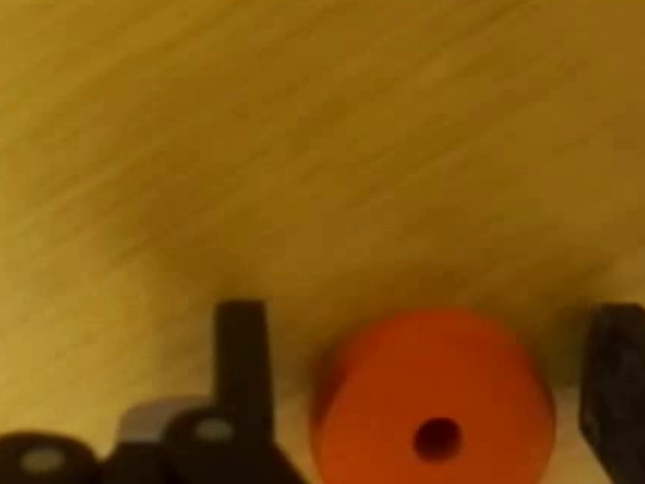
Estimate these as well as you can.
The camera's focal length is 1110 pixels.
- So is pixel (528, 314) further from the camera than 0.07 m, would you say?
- Yes
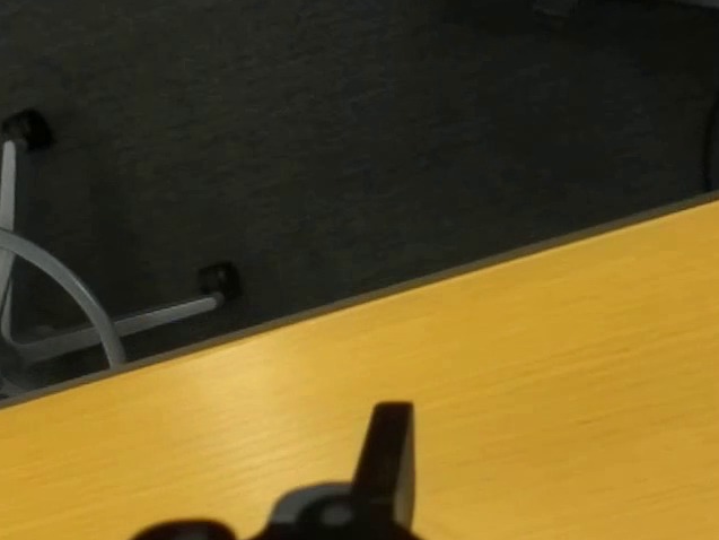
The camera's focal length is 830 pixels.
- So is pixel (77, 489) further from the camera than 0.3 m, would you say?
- Yes
